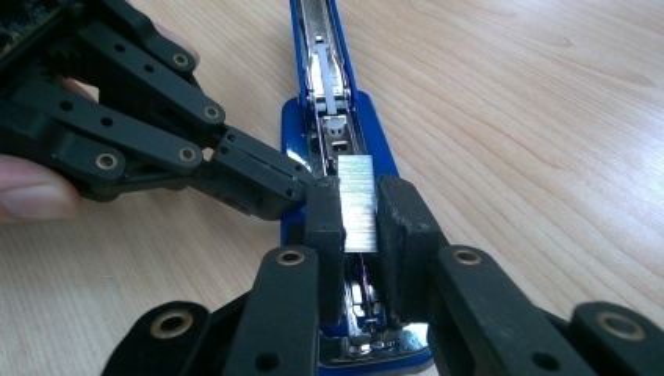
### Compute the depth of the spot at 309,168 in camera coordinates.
Around 15.5 centimetres.

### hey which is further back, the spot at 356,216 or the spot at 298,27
The spot at 298,27.

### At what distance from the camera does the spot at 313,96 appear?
Around 15.1 centimetres.

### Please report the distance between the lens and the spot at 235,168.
Around 11.3 centimetres.

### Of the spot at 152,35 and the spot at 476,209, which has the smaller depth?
The spot at 152,35.

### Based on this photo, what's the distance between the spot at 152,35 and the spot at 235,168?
Around 5.4 centimetres.

